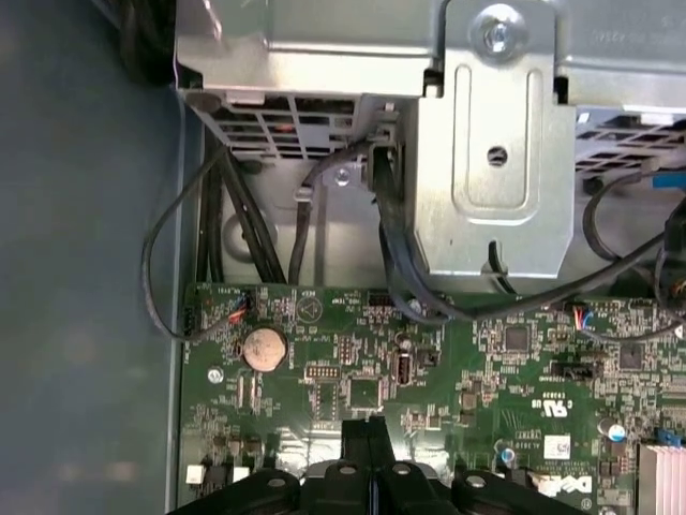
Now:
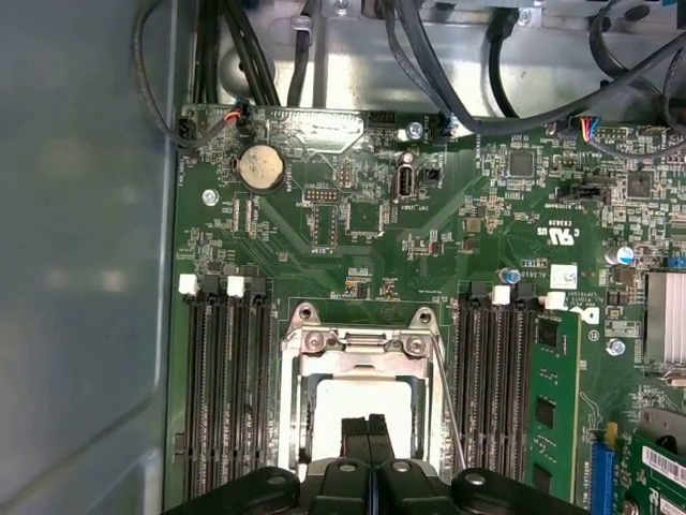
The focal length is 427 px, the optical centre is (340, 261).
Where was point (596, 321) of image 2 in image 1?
[589, 489]
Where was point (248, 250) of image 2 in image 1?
[252, 426]
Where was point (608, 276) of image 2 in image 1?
[600, 445]
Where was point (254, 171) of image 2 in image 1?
[258, 354]
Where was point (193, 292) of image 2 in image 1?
[200, 481]
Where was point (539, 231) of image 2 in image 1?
[533, 403]
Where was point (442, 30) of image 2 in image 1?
hidden
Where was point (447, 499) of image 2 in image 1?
on the gripper
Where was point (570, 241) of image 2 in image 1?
[564, 413]
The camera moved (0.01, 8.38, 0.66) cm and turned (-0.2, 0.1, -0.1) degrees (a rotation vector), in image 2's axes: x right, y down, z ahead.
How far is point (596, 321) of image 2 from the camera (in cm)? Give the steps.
Match in image 1: (589, 489)
Lens distortion: small
Corrected for the turn = (589, 489) rotated by (0.2, -0.1, 0.1) degrees = (587, 487)
Parallax in y = 487 − 321 = 166 px
Pixels from centre = 487 − 261 = 226 px
Depth = (focal length × move down − pixels from centre × move ahead) ÷ parallax = (427 × 8.38 − 226 × 0.66) ÷ 166 = (3578.26 − 149.16) ÷ 166 = 3429.1 ÷ 166 = 20.7 cm
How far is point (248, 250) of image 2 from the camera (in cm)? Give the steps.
Match in image 1: (252, 426)
Lens distortion: small
Corrected for the turn = (252, 426) rotated by (0.2, -0.1, 0.1) degrees = (251, 424)
Parallax in y = 424 − 250 = 174 px
Pixels from centre = 424 − 261 = 163 px
Depth = (focal length × move down − pixels from centre × move ahead) ÷ parallax = (427 × 8.38 − 163 × 0.66) ÷ 174 = (3578.26 − 107.58) ÷ 174 = 3470.68 ÷ 174 = 19.9 cm
